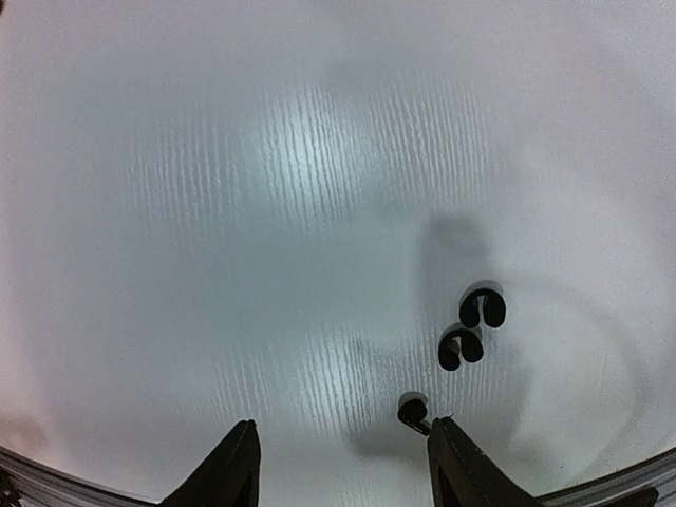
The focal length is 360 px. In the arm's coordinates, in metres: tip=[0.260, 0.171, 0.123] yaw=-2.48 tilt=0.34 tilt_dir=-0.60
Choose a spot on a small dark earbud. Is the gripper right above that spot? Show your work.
Small dark earbud: at (493, 308)
Where the gripper would land: (363, 323)
Offset right in the image ≈ 0.074 m
Offset up in the image ≈ 0.009 m
Image right, in the arm's axes = (cos(yaw), sin(yaw)) = (cos(-2.48), sin(-2.48)) = (-0.789, -0.614)
Image up, in the arm's axes = (-sin(yaw), cos(yaw)) = (0.614, -0.789)
Move = offset right · image right + offset up · image up = 0.074 · (-0.789, -0.614) + 0.009 · (0.614, -0.789) = (-0.053, -0.053) m
Target = tip + move = (0.260, 0.171) + (-0.053, -0.053) = (0.207, 0.118) m
Length of the move = √((-0.053)² + (-0.053)²) = 0.075 m
Lined up (within 0.02 m)? 0.075 ≥ 0.02, so no
